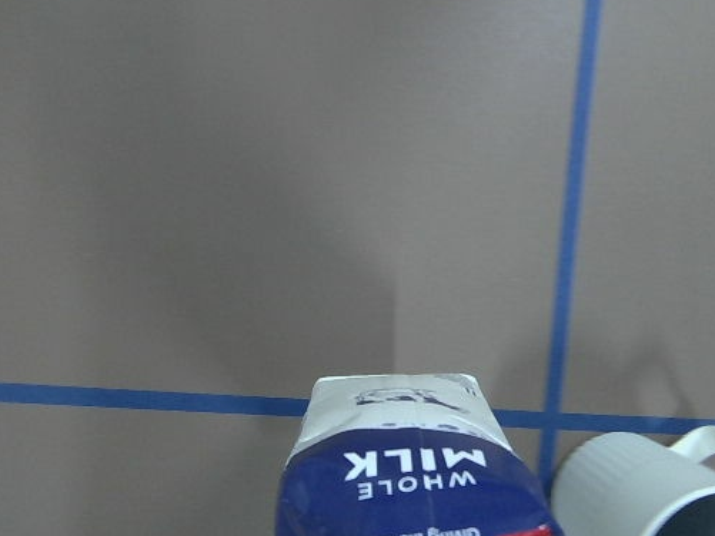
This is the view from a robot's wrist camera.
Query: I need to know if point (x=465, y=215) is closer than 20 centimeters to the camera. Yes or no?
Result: no
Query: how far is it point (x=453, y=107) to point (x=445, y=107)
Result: 0.4 centimeters
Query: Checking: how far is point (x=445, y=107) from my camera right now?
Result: 35.9 centimeters
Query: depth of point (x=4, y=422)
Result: 33.8 centimeters
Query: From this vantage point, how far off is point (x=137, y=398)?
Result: 34.3 centimeters
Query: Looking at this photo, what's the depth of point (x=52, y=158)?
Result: 33.6 centimeters
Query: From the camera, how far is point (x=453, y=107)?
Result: 35.9 centimeters
